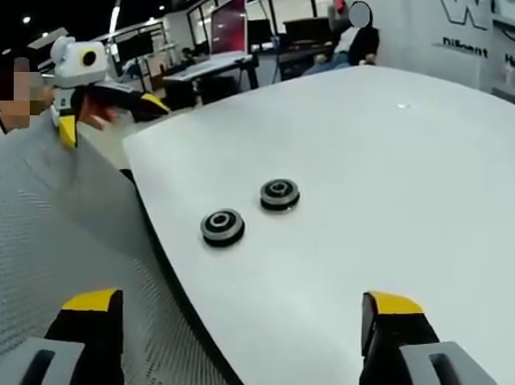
Operator: What's the actual width across the small metal wheel at (223, 226) in inches? Tell me briefly.
Robot: About 1.7 inches.
